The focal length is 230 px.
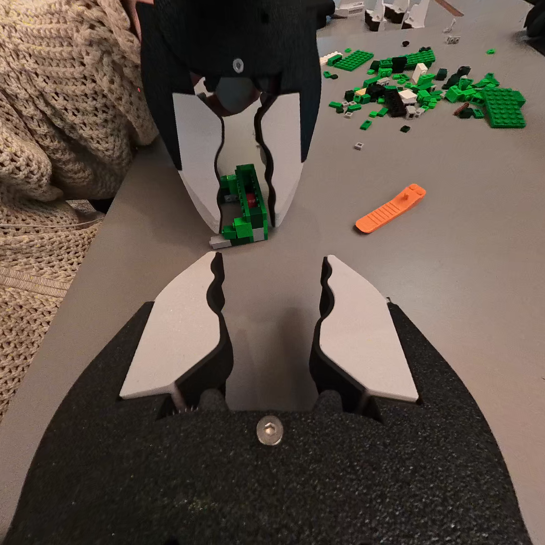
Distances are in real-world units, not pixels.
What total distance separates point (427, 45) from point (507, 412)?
53.7 cm

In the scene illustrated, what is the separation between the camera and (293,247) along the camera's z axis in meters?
0.198

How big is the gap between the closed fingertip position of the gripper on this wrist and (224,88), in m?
0.117

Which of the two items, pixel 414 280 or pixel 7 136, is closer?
pixel 414 280

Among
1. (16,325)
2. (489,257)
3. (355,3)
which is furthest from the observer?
(355,3)

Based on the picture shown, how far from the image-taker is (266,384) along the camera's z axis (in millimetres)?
146

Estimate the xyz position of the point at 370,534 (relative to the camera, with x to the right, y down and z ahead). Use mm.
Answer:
(16, 43, 37)

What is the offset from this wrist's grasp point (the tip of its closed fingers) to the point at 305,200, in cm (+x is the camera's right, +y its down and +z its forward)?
(3.3, -6.1, 8.2)

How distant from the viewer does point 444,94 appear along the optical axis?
29.8cm

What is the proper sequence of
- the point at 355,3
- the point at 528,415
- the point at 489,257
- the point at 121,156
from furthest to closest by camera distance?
the point at 355,3
the point at 121,156
the point at 489,257
the point at 528,415

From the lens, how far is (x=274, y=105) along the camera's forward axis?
0.140 metres

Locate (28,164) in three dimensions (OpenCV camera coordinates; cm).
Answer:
(-22.3, -9.9, 20.9)

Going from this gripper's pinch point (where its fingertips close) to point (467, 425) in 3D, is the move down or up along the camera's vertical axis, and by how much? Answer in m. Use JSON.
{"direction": "down", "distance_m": 0.046}

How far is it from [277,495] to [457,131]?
36.5 cm

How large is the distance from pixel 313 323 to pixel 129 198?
228 millimetres

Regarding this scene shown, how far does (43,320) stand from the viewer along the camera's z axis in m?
0.231

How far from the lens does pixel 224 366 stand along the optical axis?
7.2cm

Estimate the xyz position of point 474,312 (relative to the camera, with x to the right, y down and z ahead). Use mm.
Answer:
(141, 28, 160)

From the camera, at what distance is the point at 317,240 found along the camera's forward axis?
0.200m

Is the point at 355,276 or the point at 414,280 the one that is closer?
the point at 355,276

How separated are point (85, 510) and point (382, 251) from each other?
20.3 centimetres

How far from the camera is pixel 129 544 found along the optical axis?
3.6cm

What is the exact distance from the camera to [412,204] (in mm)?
204

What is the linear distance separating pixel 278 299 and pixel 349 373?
4.37 inches

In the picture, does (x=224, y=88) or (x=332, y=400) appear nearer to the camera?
(x=332, y=400)

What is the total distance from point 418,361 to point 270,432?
48 millimetres

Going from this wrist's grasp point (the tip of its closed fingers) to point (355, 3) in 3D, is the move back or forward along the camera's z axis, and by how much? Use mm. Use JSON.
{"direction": "forward", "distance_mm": 404}
